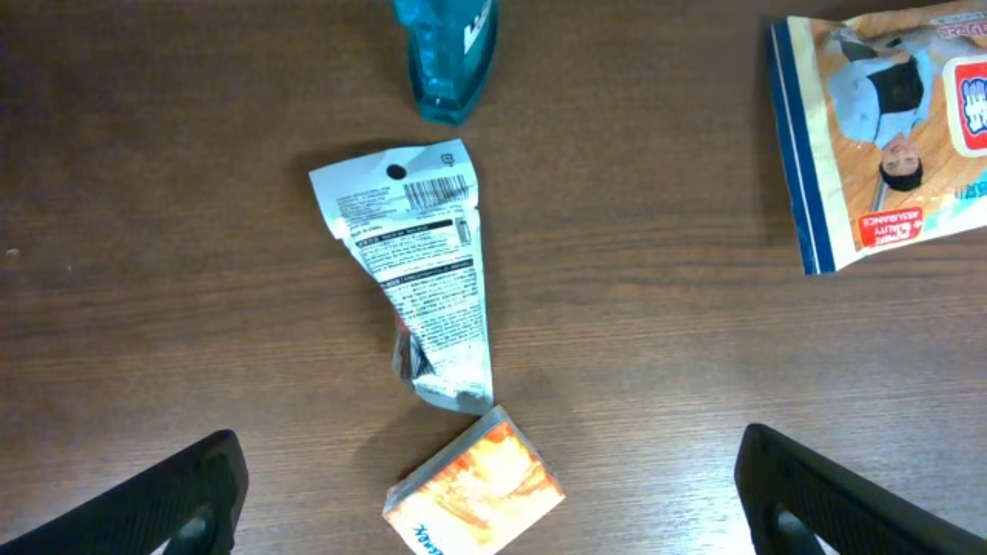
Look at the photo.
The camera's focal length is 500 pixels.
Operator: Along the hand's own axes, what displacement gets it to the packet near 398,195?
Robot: 4.5cm to the left, 0.2cm up, 16.2cm forward
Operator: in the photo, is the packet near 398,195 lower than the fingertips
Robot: no
